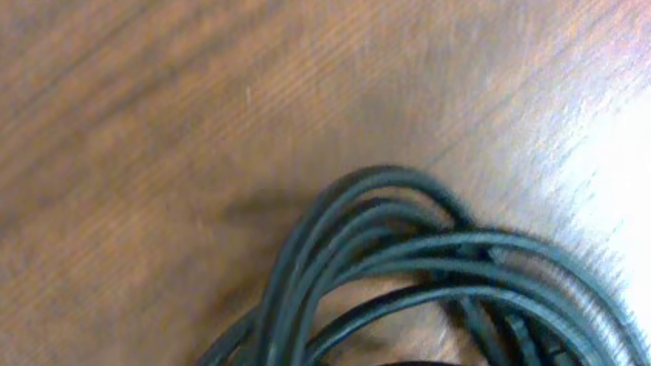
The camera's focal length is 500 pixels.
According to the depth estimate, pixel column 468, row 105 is 171 mm from the camera.
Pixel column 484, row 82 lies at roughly 173 mm from the camera.
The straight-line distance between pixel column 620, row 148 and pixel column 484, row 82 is 50 mm.
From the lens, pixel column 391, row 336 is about 155 mm away.
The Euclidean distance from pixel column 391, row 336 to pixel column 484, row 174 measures 60 mm.
